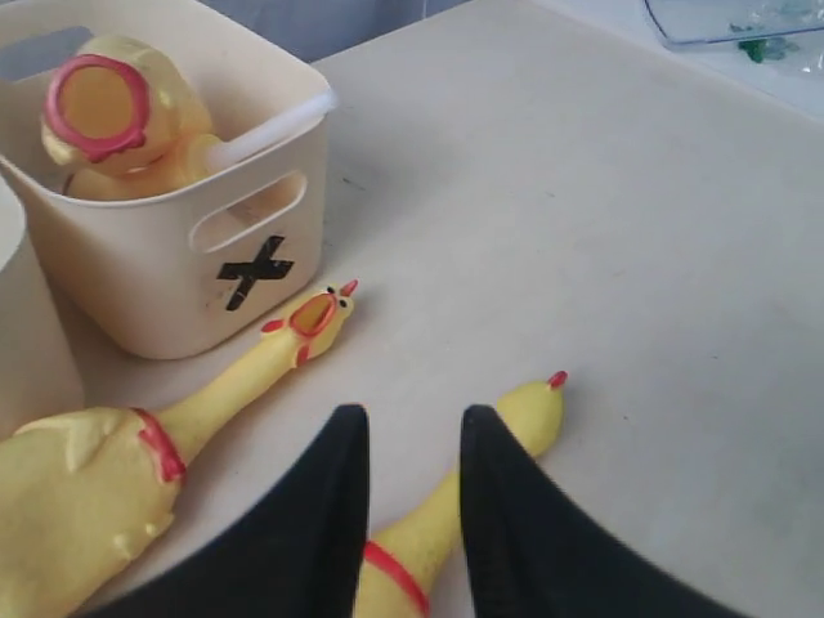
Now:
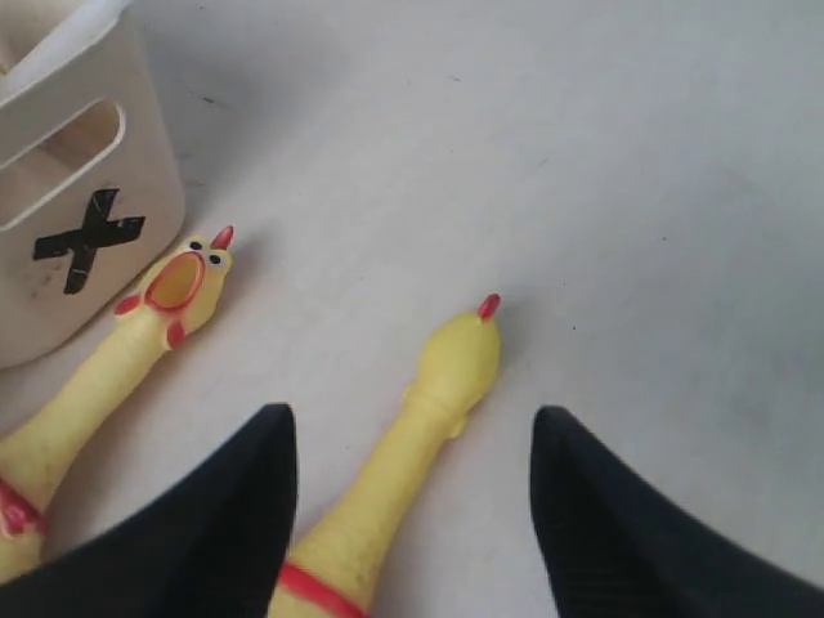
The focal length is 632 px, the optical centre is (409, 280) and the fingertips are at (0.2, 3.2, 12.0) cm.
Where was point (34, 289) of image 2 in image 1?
[208, 300]
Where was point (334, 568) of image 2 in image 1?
[408, 555]
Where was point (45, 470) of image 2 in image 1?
[193, 439]
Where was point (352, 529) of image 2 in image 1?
[423, 530]
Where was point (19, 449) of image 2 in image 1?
[179, 418]
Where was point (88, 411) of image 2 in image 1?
[230, 401]
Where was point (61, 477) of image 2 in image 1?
[200, 447]
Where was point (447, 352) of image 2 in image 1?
[519, 408]
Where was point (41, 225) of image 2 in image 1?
[231, 254]
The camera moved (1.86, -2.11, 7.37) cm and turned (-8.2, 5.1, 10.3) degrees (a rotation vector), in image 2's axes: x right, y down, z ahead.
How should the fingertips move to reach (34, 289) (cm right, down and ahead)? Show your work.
Same point in image 1: (208, 300)
Lens distortion: small
Corrected for the turn = (208, 300) rotated by (8.2, -5.1, -10.3) degrees = (143, 251)
Shift in x = 143 - 34 = 109 px
Pixels from centre = 143 - 409 = -266 px
Depth = (focal length × move right - pixels from centre × move ahead) / shift = (632 × 1.86 - (-266) × 7.37) / 109 = (1175.52 - (-1960.42)) / 109 = 3135.94 / 109 = 28.8 cm
Right of the camera ≈ -16.9 cm
Down from the camera ≈ 0.4 cm
Offset = (right, down, depth) - fingertips = (-16.9, 0.4, 28.8) - (0.2, 3.2, 12.0) = (-17.1, -2.8, 16.8) cm
Between the fingers? no
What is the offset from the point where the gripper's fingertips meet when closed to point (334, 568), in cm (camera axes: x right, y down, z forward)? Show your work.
Same point in image 1: (408, 555)
Lens distortion: small
Corrected for the turn = (408, 555) rotated by (8.2, -5.1, -10.3) degrees = (392, 455)
Shift in y = 455 - 568 = -113 px
Pixels from centre = 455 - 280 = 175 px
Depth = (focal length × move down - pixels from centre × move ahead) / shift = (632 × (-2.11) - 175 × 7.37) / (-113) = (-1333.52 - 1289.75) / (-113) = -2623.27 / (-113) = 23.2 cm
Right of the camera = (x - centre x) × depth / focal length = (334 - 409) × 23.2 / 632 = -2.8 cm
Down from the camera = (y - centre y) × depth / focal length = (568 - 280) × 23.2 / 632 = 10.6 cm
Offset = (right, down, depth) - fingertips = (-2.8, 10.6, 23.2) - (0.2, 3.2, 12.0) = (-3.0, 7.4, 11.2) cm
Between the fingers? no
